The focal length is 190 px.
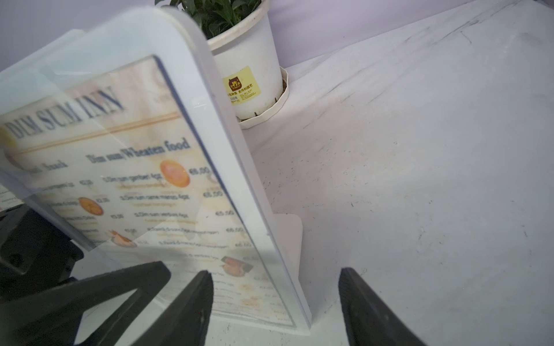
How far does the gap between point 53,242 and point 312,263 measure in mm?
216

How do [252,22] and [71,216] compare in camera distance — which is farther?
[252,22]

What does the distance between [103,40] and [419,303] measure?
0.250m

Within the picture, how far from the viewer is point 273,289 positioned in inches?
5.37

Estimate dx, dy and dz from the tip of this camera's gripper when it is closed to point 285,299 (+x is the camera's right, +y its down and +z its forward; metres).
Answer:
(0.008, 0.038, 0.046)

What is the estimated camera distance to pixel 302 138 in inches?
11.94

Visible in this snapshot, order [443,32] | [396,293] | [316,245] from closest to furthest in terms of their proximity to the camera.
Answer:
[396,293]
[316,245]
[443,32]

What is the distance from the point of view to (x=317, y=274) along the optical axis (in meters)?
0.197

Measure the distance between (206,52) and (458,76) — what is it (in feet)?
1.165

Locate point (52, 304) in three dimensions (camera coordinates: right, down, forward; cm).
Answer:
(-9.9, 5.6, 8.7)

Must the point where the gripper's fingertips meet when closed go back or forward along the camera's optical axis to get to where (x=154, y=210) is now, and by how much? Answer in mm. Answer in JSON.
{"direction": "forward", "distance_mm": 21}

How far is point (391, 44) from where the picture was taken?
354 millimetres

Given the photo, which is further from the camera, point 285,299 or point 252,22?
point 252,22

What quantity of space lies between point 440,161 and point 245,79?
0.902 feet

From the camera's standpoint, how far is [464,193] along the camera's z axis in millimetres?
193

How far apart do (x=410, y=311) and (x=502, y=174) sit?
156 millimetres

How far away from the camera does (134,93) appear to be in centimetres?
7.3

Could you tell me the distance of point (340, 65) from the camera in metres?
0.369

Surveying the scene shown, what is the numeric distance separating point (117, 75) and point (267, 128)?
278 millimetres

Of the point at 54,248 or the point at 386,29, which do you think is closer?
the point at 54,248

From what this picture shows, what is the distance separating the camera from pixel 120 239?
0.149 meters

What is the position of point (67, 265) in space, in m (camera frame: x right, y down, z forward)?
(-0.160, 0.069, 0.150)

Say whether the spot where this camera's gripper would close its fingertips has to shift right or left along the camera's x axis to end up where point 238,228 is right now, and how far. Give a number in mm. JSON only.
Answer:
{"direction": "left", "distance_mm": 20}

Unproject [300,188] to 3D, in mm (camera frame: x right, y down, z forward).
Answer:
(36, 23, 258)

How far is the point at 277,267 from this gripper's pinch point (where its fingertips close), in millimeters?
24

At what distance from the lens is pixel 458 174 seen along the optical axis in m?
0.204

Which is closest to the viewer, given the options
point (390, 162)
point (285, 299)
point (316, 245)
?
point (285, 299)
